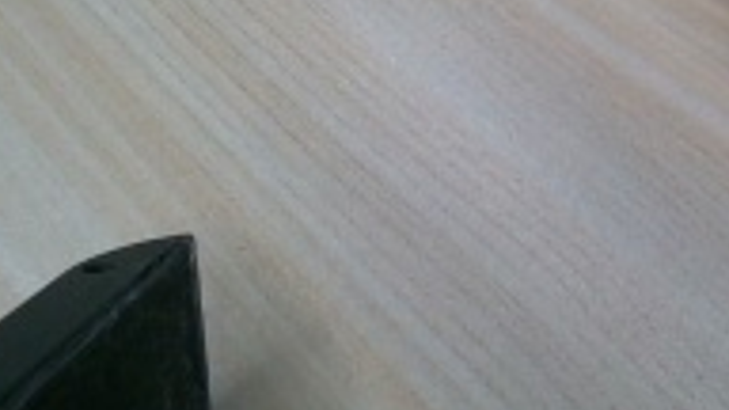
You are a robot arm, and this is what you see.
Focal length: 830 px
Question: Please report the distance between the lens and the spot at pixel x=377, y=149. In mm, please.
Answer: Somewhere near 116 mm.

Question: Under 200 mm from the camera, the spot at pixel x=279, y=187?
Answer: Yes.

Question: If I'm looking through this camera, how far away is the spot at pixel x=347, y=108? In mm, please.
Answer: The spot at pixel x=347, y=108 sits about 120 mm away.

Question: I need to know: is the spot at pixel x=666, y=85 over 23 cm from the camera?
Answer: No.

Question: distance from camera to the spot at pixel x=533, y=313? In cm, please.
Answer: Roughly 10.2 cm from the viewpoint.

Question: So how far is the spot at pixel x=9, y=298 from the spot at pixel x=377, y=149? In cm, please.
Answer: My estimate is 5.0 cm.

